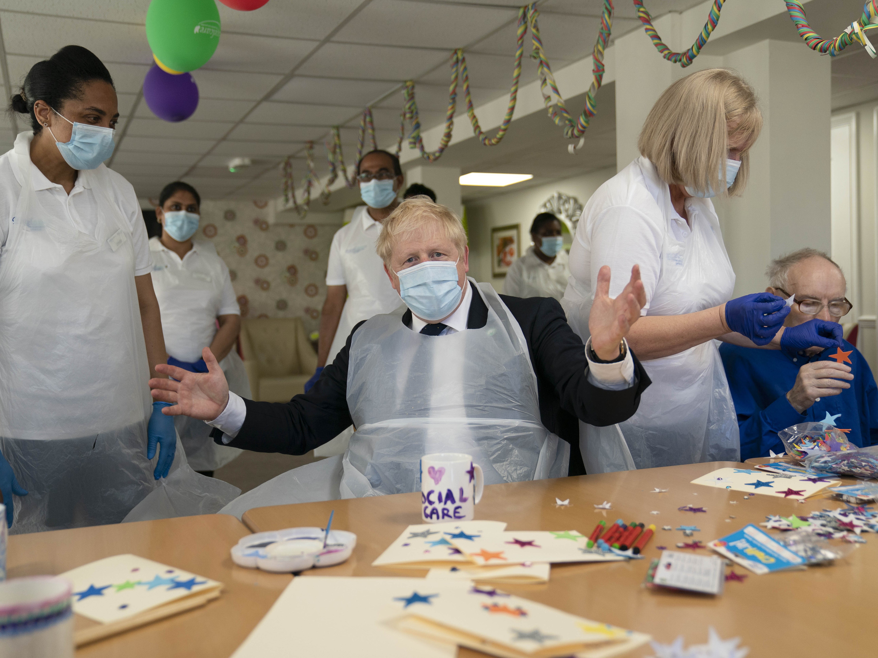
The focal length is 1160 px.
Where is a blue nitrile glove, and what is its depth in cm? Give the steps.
Location: (161, 438)
Edges: (160, 402), (162, 476)
Apparent span = √((162 - 160)² + (476 - 402)²) = 74 px
Real span ≈ 15.4 cm
Depth = focal length × real span / apparent span = 1160 × 15.4 / 74 = 241.4 cm
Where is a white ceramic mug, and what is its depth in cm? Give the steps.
Location: (449, 487)
Edges: (445, 522), (454, 453)
Apparent span = √((454 - 445)² + (522 - 453)²) = 70 px
Real span ≈ 10.4 cm
Depth = focal length × real span / apparent span = 1160 × 10.4 / 70 = 172.3 cm
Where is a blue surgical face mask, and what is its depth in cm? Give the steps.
Location: (85, 145)
Edges: (52, 138), (112, 150)
Apparent span = √((112 - 52)² + (150 - 138)²) = 61 px
Real span ≈ 12.2 cm
Depth = focal length × real span / apparent span = 1160 × 12.2 / 61 = 232.0 cm
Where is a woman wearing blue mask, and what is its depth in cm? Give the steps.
Location: (675, 275)
Edges: (661, 465), (693, 75)
Apparent span = √((693 - 661)² + (465 - 75)²) = 391 px
Real span ≈ 75.2 cm
Depth = focal length × real span / apparent span = 1160 × 75.2 / 391 = 223.1 cm
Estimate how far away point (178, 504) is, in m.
2.225
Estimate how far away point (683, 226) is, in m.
2.286
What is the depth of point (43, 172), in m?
2.291
